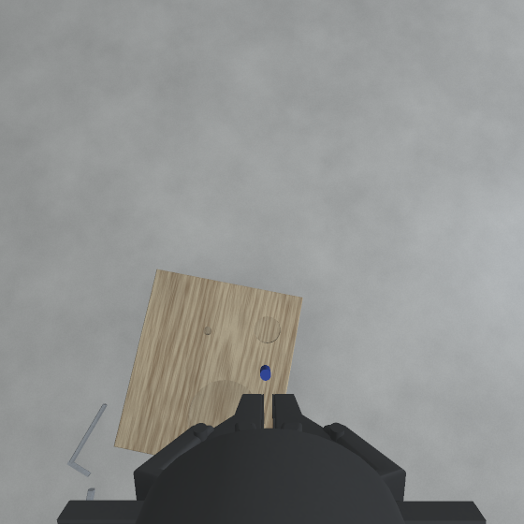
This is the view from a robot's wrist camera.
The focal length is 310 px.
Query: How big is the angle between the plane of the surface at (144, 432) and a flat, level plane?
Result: 0 degrees
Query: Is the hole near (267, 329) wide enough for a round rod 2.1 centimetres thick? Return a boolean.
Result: False
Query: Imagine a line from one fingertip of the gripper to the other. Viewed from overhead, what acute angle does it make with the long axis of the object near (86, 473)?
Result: 61 degrees
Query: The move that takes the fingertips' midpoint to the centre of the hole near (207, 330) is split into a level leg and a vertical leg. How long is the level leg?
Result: 4.2 centimetres
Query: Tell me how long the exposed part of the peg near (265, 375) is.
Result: 1.2 centimetres
